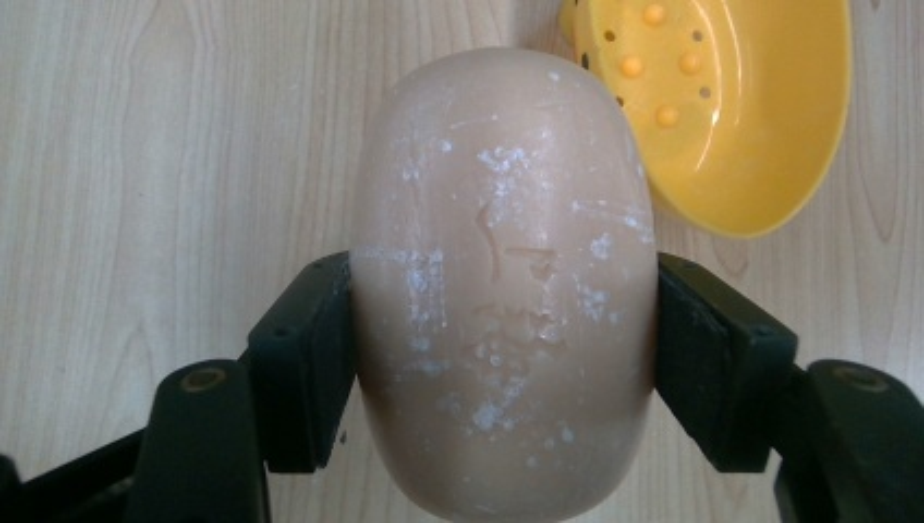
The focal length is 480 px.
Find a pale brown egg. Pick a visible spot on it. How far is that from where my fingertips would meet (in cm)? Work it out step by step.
Where the fingertips would meet: at (498, 288), depth ≈ 11.2 cm
Pale brown egg: at (504, 266), depth ≈ 7.2 cm
Forward = object depth - fingertip depth = 7.2 - 11.2 = -4.0 cm
Right of the fingertips ≈ -0.2 cm
Down from the fingertips ≈ -0.6 cm
Total distance = √(forward² + right² + down²) = √((-4.0)² + (-0.2)² + (-0.6)²) = 4.0 cm
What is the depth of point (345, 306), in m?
0.08
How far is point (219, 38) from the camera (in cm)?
17.7
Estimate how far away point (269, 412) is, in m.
0.07
